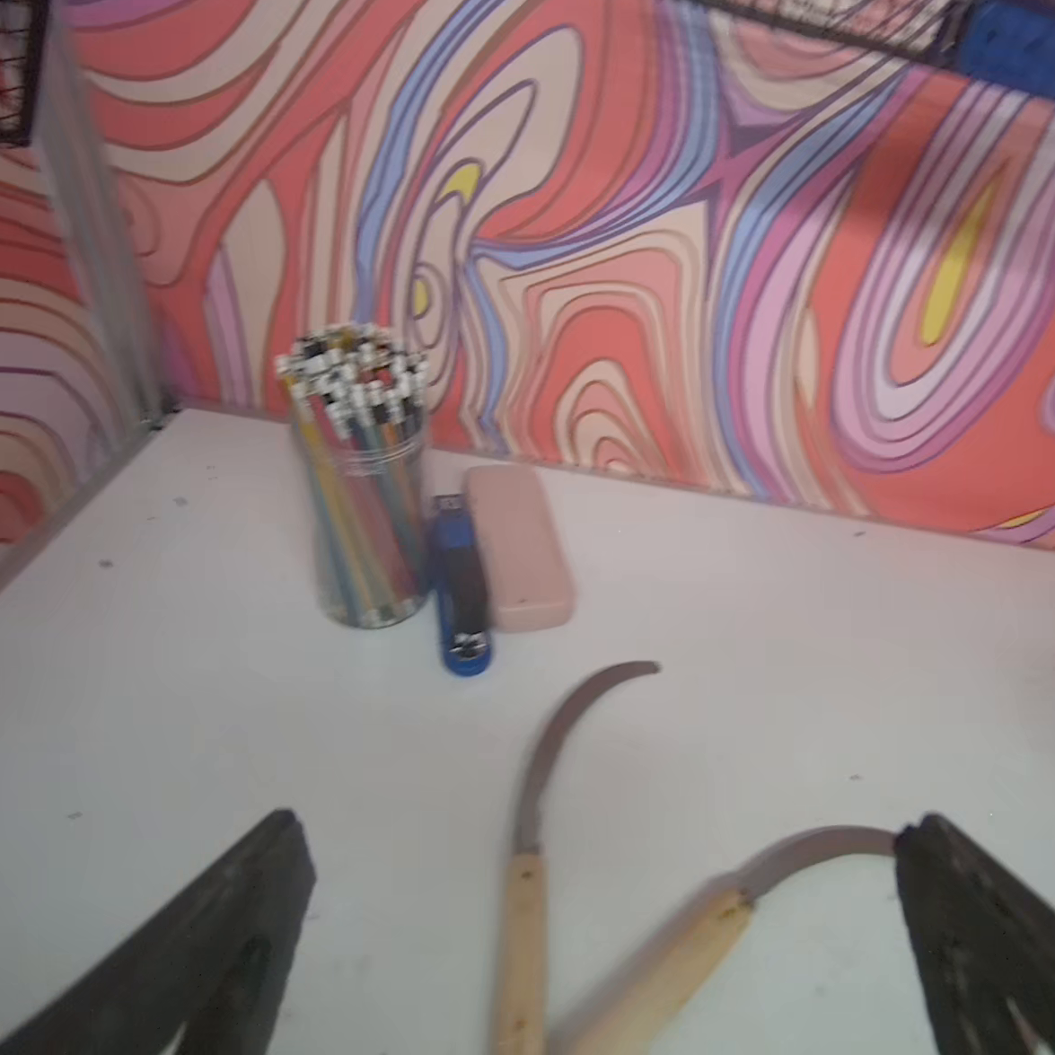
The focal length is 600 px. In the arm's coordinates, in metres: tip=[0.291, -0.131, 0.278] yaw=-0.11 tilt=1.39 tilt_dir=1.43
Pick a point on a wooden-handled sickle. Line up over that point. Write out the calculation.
Wooden-handled sickle: at (523, 918)
Spot straight below the gripper: below the picture
Offset right in the picture ≈ 0.012 m
Offset up in the picture ≈ 0.081 m
Picture right, in the arm's axes = (cos(yaw), sin(yaw)) = (cos(-0.11), sin(-0.11)) = (0.994, -0.110)
Picture up, in the arm's axes = (-sin(yaw), cos(yaw)) = (0.110, 0.994)
Move = offset right · picture right + offset up · picture up = 0.012 · (0.994, -0.110) + 0.081 · (0.110, 0.994) = (0.021, 0.079) m
New position = tip + move = (0.291, -0.131) + (0.021, 0.079) = (0.312, -0.052) m
Distance to move = √(0.021² + 0.079²) = 0.082 m
Already lined up (within 0.02 m)? 0.082 ≥ 0.02, so no
